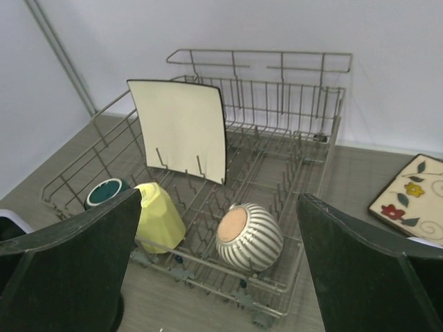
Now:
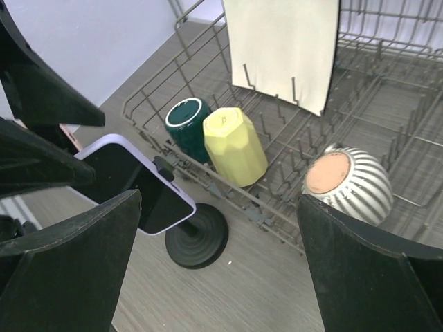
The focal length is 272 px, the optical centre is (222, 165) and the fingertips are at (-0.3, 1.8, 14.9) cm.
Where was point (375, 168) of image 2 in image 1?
[265, 215]
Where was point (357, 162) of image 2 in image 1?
[251, 212]
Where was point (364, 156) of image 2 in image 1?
[256, 207]
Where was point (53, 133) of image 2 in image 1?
out of view
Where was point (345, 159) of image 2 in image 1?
[243, 211]
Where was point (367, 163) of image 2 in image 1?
[259, 212]
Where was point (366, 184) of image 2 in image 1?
[260, 227]
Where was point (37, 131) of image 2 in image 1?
out of view
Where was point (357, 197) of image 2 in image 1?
[256, 238]
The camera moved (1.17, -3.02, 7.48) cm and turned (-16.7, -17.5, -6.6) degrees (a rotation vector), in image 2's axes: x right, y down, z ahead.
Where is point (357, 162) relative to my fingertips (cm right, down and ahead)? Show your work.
In image 1: (251, 212)
Lens distortion: small
Without the rotation = (251, 212) rotated by (16.7, 17.5, 6.6) degrees = (339, 141)
Shift in y = 141 - 162 = -21 px
Pixels from centre = 141 - 165 = -24 px
Depth = (focal length * move down - pixels from centre * move ahead) / shift = (272 * (-3.02) - (-24) * 7.48) / (-21) = (-821.44 - (-179.52)) / (-21) = -641.92 / (-21) = 30.6 cm
Right of the camera: about 15.4 cm
Down from the camera: about -0.4 cm
From the fingertips = (right, down, depth) - fingertips = (15.4, -0.4, 30.6) - (-0.3, 1.8, 14.9) = (15.7, -2.2, 15.7) cm
If I closed now, would that point be between the fingertips? no
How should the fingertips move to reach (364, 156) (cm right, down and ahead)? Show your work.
In image 1: (256, 207)
Lens distortion: small
Without the rotation = (256, 207) rotated by (16.7, 17.5, 6.6) degrees = (346, 136)
Shift in y = 136 - 156 = -20 px
Pixels from centre = 136 - 165 = -29 px
Depth = (focal length * move down - pixels from centre * move ahead) / shift = (272 * (-3.02) - (-29) * 7.48) / (-20) = (-821.44 - (-216.92)) / (-20) = -604.52 / (-20) = 30.2 cm
Right of the camera = (x - centre x) * depth / focal length = (364 - 222) * 30.2 / 272 = 15.8 cm
Down from the camera = (y - centre y) * depth / focal length = (156 - 165) * 30.2 / 272 = -1.0 cm
From the fingertips = (right, down, depth) - fingertips = (15.8, -1.0, 30.2) - (-0.3, 1.8, 14.9) = (16.1, -2.8, 15.3) cm
If I closed now, would that point be between the fingertips? no
